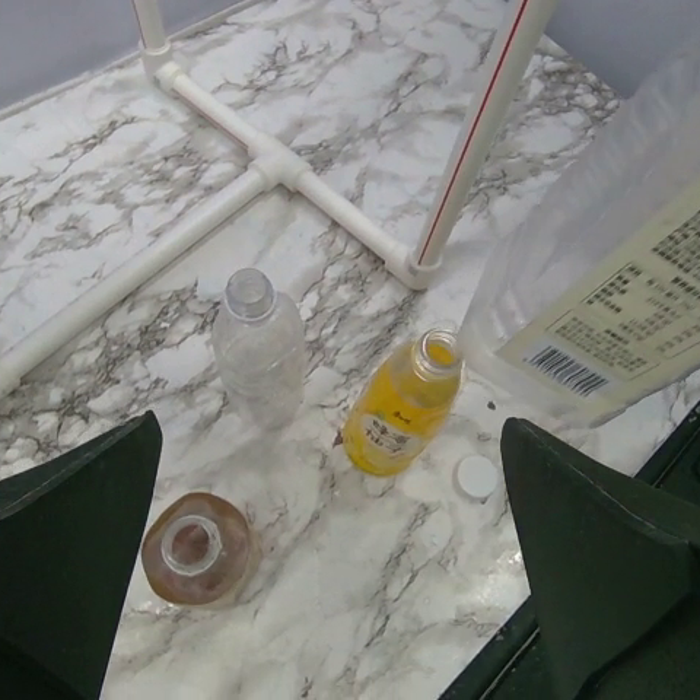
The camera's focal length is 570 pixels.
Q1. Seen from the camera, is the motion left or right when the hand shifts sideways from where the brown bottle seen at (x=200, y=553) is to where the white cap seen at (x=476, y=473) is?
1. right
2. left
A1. 1

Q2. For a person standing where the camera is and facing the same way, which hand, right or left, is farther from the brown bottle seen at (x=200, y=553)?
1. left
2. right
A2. 2

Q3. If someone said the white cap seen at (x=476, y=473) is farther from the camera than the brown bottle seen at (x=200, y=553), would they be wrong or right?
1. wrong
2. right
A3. 2

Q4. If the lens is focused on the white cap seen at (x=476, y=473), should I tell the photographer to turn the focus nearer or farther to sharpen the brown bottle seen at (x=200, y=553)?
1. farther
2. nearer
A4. 2

